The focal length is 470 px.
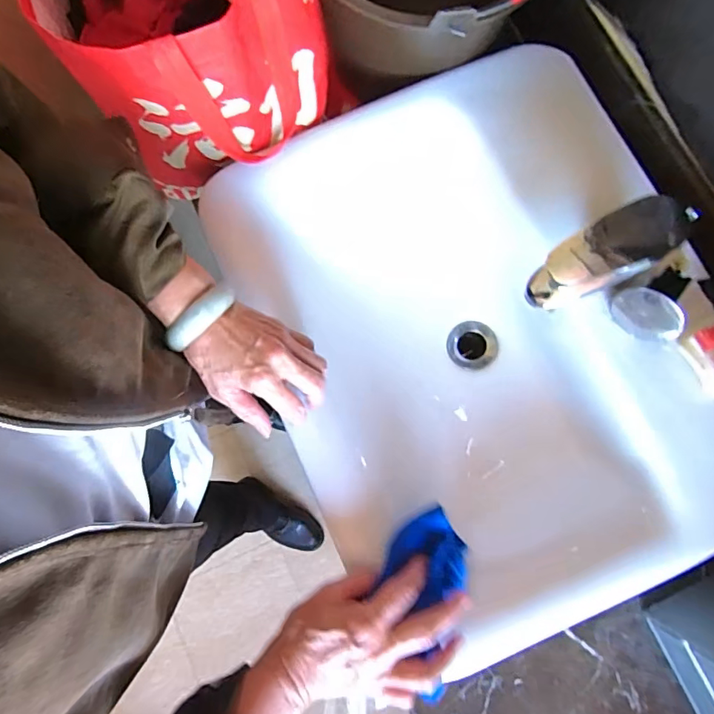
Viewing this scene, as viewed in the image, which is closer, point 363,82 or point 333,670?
point 333,670

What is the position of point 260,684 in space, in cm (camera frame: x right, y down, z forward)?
(-7.0, 23.8, 34.4)

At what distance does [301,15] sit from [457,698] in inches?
26.80

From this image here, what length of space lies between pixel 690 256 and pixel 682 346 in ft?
0.287

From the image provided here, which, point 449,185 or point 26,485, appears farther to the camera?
point 449,185

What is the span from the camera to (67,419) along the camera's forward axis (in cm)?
18.9

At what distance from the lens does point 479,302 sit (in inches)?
22.63

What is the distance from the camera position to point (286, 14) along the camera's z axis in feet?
1.350

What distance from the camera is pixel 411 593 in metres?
0.379

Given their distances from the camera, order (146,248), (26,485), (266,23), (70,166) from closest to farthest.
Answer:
(26,485)
(70,166)
(146,248)
(266,23)

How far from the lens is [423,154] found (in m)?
0.507

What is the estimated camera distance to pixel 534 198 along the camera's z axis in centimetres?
50.9

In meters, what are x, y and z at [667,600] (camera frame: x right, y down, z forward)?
(0.329, 0.258, 0.501)

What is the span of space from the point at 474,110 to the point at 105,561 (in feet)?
1.642

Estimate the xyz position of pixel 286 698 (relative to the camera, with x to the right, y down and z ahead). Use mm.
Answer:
(-52, 253, 351)

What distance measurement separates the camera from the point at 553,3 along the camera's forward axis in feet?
1.697

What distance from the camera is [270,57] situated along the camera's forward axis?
427mm

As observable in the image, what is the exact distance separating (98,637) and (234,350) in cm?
20.4

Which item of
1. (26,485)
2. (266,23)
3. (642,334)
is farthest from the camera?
(642,334)

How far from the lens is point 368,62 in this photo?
1.665ft

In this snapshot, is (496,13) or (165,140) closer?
(496,13)

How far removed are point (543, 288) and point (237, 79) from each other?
0.325 meters

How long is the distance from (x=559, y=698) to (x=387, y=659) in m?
0.256
